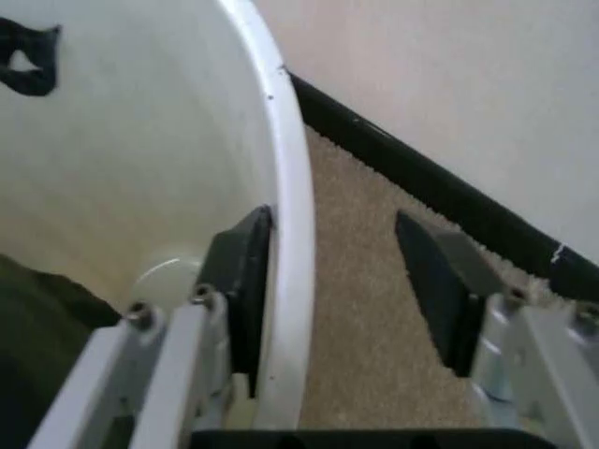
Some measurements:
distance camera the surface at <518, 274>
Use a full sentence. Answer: The distance between the lens and the surface at <518, 274> is 13.6 inches.
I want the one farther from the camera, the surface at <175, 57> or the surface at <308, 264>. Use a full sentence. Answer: Given the surface at <175, 57> and the surface at <308, 264>, the farther one from the lens is the surface at <175, 57>.
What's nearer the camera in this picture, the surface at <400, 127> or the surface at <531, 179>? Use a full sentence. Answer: Of the surface at <400, 127> and the surface at <531, 179>, the lower depth value goes to the surface at <531, 179>.
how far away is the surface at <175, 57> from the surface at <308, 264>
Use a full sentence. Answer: A string stretched from the surface at <308, 264> to the surface at <175, 57> would measure 4.1 inches.
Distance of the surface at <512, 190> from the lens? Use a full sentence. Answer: The surface at <512, 190> lies at roughly 11.8 inches from the camera.
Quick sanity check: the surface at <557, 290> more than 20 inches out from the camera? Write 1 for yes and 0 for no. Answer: 0
